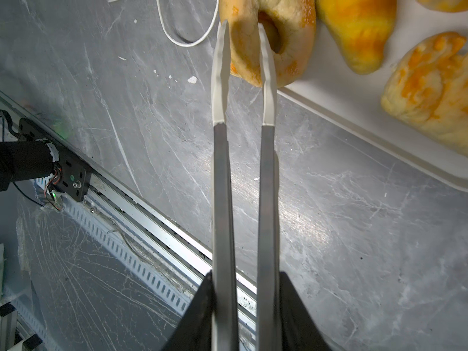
In a photo editor, should I drag the croissant seen at (359,22) right or left to bring it horizontally closer to the doughnut seen at (287,17)?
left
Splitting the image with a vertical line between the doughnut seen at (287,17) and the croissant seen at (359,22), is the doughnut seen at (287,17) in the right or left part?
left
Of two statements, 'the tray seen at (340,94) is left of the centre' and 'the tray seen at (340,94) is right of the centre', which is true, the first or the second?
the second
